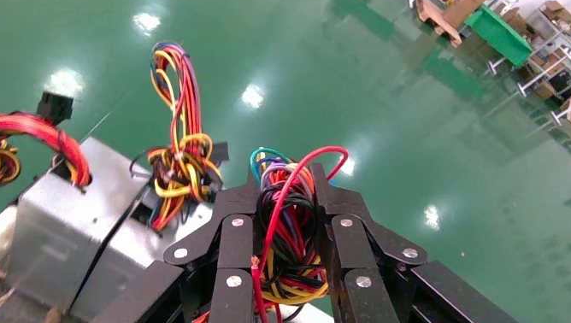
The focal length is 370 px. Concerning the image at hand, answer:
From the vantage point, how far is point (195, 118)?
0.284 m

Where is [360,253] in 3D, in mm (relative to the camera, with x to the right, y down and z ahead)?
(19, 23, 96)

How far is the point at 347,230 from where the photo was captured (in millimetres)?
105

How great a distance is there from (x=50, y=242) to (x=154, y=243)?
7.5cm

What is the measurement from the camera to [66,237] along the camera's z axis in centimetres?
25.6

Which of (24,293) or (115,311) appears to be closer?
(115,311)

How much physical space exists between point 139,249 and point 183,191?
0.176 ft

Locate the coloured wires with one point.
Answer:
(285, 243)

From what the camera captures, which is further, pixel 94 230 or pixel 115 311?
pixel 94 230

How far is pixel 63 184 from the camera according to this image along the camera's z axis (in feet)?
0.864

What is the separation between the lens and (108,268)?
0.275m

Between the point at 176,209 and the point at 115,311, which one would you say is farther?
the point at 176,209

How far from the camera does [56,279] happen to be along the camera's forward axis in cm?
29.2

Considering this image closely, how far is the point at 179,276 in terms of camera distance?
89 mm

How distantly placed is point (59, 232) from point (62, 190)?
0.099 ft

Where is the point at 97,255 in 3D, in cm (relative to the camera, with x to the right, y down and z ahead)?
(-14.0, 7.0, 26.5)

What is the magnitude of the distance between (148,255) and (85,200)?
6.2 cm

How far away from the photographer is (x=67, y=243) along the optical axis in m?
0.259
